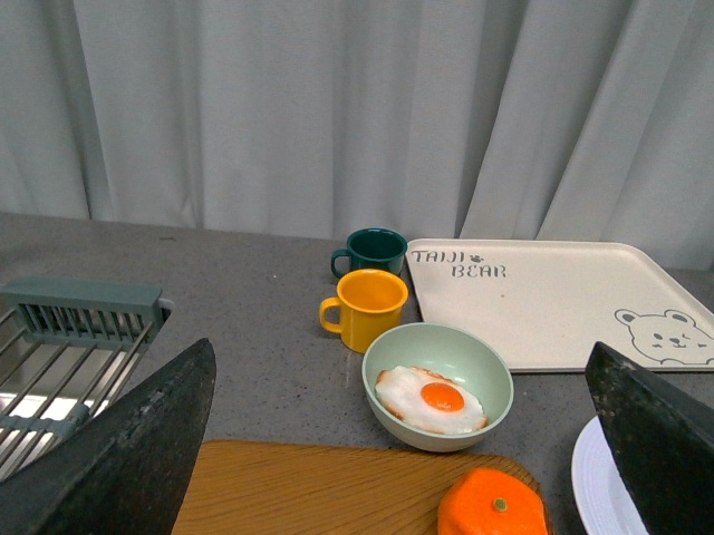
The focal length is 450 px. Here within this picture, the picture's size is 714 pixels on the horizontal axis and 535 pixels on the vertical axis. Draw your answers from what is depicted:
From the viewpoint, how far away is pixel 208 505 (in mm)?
336

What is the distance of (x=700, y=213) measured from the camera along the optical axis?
2.122ft

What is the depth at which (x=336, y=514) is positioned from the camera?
333 mm

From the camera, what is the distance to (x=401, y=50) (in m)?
0.55

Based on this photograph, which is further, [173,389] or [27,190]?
[27,190]

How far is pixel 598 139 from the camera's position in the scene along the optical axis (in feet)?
1.94

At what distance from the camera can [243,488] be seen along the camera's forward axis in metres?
0.35

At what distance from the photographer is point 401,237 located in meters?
0.58

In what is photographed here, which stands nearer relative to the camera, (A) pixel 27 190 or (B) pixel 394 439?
(B) pixel 394 439

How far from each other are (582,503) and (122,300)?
0.53 meters

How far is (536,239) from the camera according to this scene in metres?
0.70

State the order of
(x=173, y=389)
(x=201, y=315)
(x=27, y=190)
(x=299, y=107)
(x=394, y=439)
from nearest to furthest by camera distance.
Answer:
(x=173, y=389) < (x=394, y=439) < (x=201, y=315) < (x=299, y=107) < (x=27, y=190)

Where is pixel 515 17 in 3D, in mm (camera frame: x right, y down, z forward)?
(192, -310, 532)

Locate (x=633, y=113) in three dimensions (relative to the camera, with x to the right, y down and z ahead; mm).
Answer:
(358, -209, 571)

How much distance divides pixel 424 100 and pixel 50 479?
0.59m

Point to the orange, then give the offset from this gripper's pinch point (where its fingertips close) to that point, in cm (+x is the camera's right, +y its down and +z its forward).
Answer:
(493, 507), offset (7.7, 13.1, 18.0)

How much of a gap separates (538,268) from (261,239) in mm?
426

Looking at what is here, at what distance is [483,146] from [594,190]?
0.581ft
